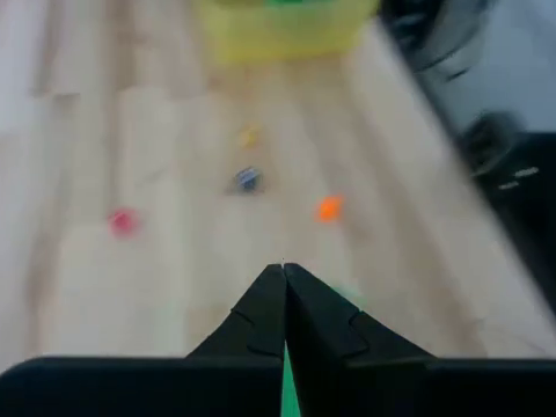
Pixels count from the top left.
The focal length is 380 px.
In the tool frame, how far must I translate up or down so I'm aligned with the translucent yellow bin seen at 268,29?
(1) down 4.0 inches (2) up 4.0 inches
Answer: 2
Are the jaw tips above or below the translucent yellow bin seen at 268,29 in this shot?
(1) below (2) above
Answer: 1
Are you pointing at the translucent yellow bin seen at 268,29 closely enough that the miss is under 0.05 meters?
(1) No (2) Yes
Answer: 1
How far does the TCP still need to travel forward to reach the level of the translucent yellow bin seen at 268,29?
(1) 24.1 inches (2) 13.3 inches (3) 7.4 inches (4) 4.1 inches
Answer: 2
